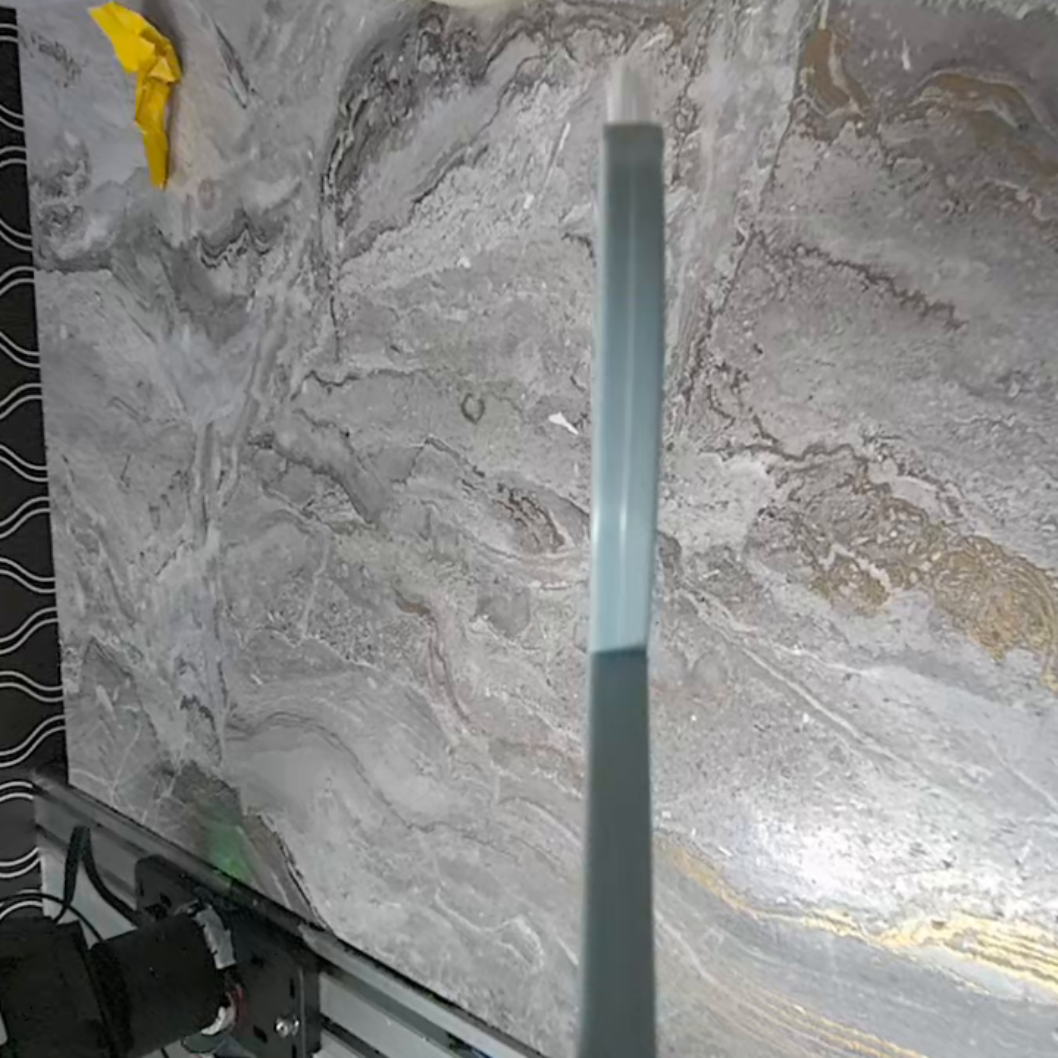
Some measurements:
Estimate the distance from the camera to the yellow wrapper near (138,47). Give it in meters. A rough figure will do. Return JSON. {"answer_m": 0.53}
